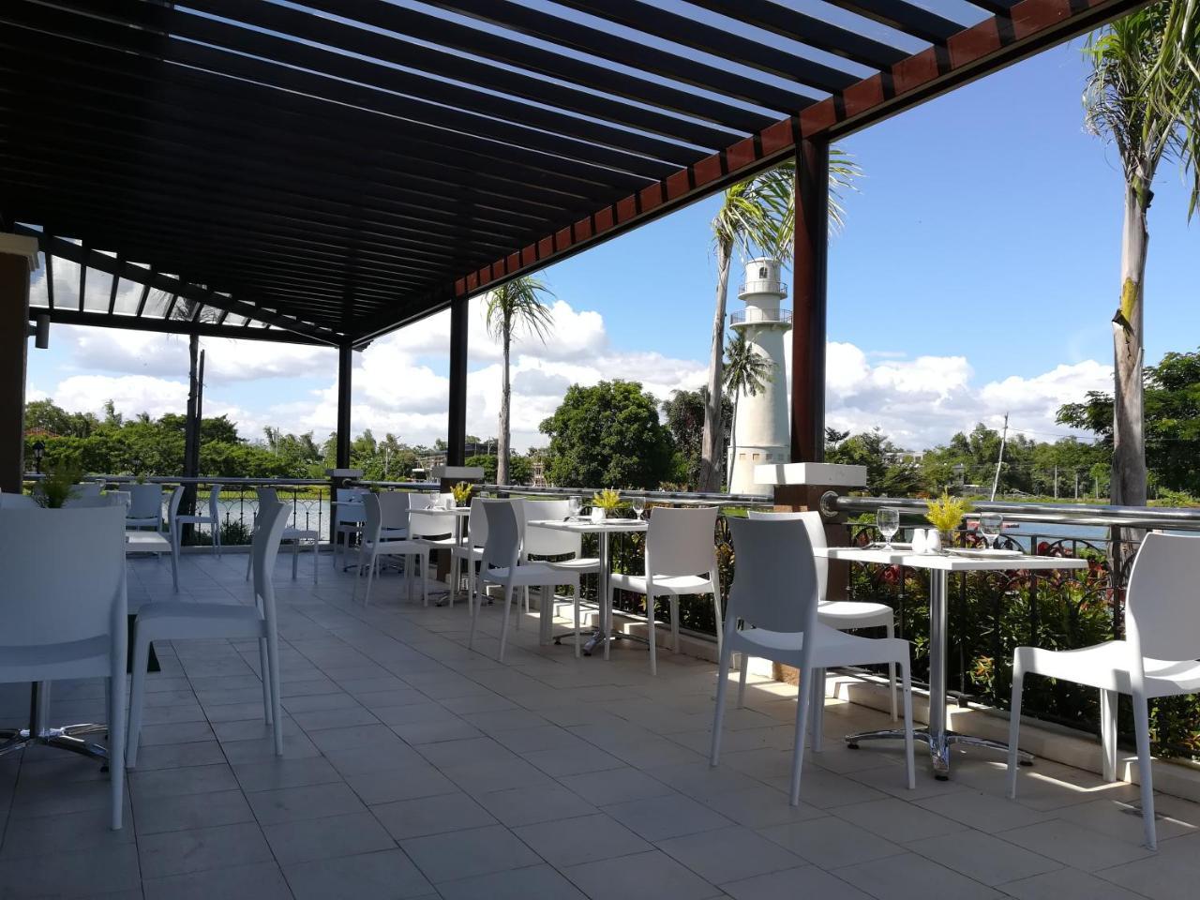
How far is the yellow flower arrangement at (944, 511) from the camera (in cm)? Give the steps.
Edges: (926, 508), (969, 508)
True size ≈ 16.0 cm
Size in pixels = 969 - 926 = 43 px
Focal length ≈ 920 px
Distance from the camera = focal length * true size / size in pixels = 920 * 16.0 / 43 = 342.3 cm
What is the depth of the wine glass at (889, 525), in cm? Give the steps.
Edges: (887, 506), (888, 549)
True size ≈ 16.3 cm
Size in pixels = sqrt((888 - 887)^2 + (549 - 506)^2) = 43 px
Distance from the camera = focal length * true size / size in pixels = 920 * 16.3 / 43 = 348.7 cm
